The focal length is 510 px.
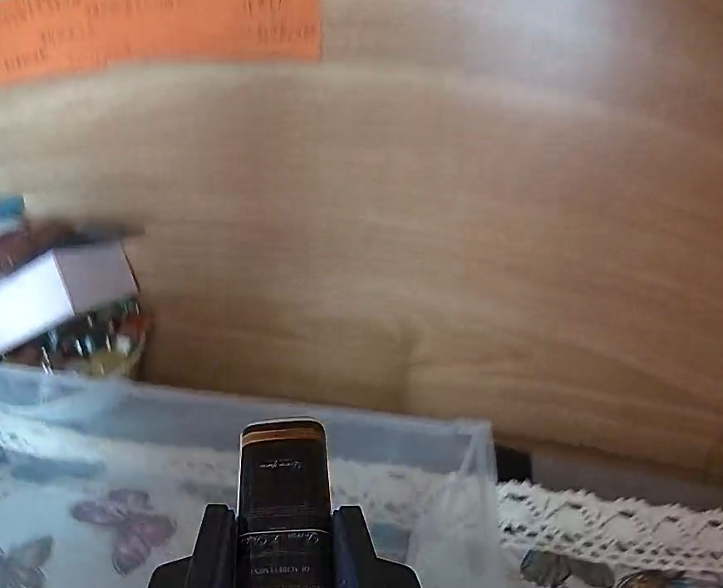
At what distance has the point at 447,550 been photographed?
213mm

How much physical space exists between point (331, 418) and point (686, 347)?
0.220 meters

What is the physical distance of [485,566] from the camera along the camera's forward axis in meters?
0.143

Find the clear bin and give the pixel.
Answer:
[376,431]

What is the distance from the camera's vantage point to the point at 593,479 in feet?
0.861

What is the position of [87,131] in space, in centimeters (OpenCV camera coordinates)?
(-15.4, -10.3, 26.1)

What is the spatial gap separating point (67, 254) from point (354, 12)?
7.43 inches

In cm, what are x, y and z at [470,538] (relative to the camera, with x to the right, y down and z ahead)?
(4.3, 8.7, 17.0)

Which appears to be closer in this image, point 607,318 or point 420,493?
point 420,493

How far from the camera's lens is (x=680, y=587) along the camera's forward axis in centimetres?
20.2

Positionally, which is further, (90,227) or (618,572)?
(90,227)

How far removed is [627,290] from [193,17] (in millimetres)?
265

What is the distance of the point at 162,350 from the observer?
0.325 metres

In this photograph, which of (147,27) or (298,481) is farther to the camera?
(147,27)

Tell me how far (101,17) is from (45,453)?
24.6 centimetres

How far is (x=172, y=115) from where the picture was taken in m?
0.253

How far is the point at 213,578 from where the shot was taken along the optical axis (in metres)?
0.075

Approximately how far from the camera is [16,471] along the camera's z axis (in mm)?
228
